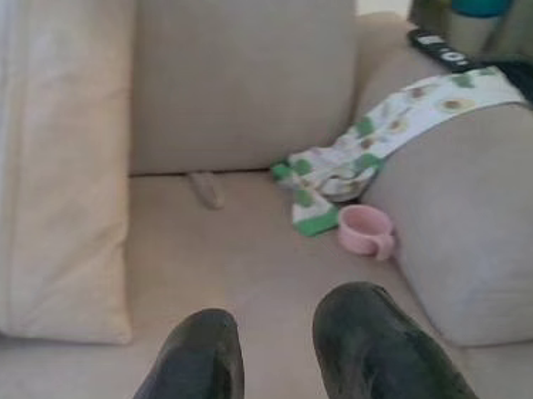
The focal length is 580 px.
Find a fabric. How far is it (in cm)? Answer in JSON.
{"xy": [324, 176], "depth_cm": 90.7}
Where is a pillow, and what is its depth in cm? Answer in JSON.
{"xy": [14, 233], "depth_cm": 61.6}
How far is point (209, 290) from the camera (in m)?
0.746
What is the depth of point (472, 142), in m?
0.792
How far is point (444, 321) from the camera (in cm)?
72.9
